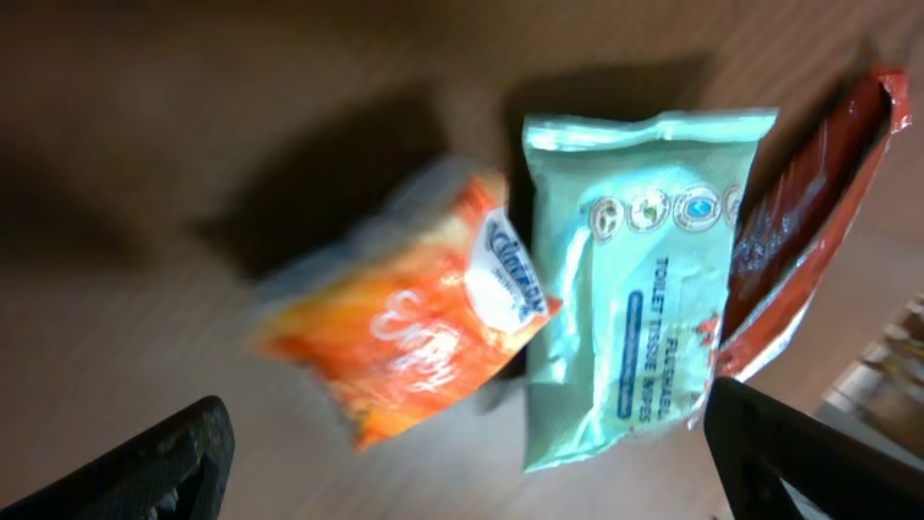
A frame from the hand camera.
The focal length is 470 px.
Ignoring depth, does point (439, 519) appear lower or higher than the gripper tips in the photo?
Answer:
lower
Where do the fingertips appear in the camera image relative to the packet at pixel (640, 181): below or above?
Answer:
below
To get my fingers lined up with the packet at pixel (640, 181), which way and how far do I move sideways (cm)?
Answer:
right 5.6
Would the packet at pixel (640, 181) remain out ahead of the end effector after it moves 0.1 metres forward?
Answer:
no
